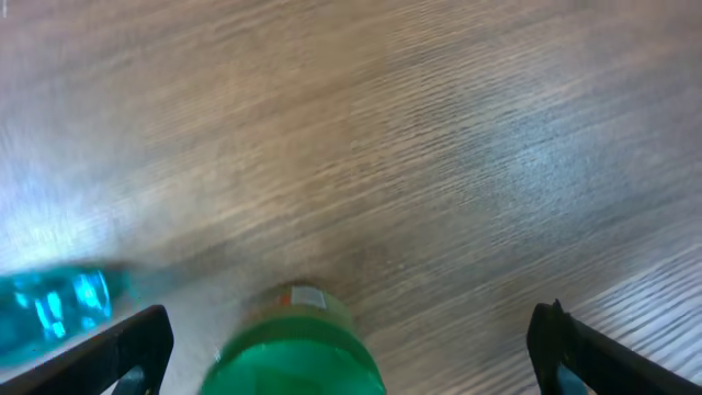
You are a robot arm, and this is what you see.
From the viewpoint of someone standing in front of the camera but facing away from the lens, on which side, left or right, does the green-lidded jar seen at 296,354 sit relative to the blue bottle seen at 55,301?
Right

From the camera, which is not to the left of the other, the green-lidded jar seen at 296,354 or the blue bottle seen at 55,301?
The green-lidded jar

